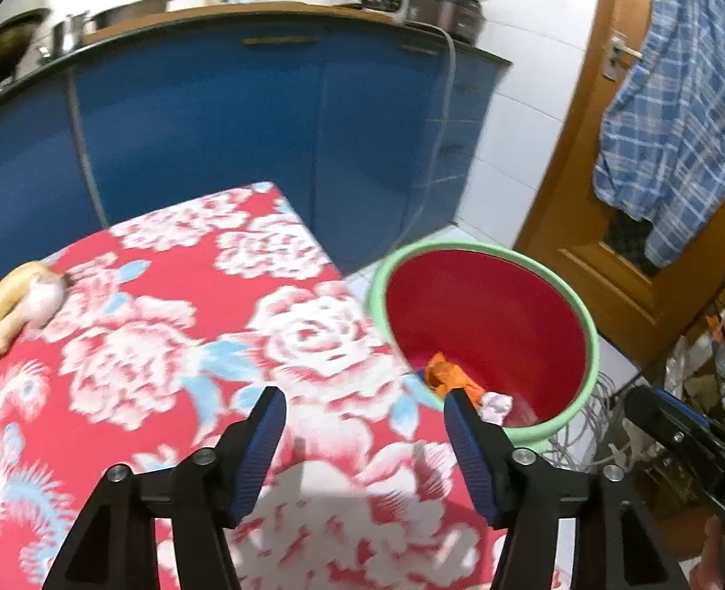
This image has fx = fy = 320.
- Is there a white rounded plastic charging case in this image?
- no
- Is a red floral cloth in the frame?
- yes
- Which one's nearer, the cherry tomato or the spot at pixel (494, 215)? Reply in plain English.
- I don't see a cherry tomato.
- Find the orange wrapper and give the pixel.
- (447, 377)
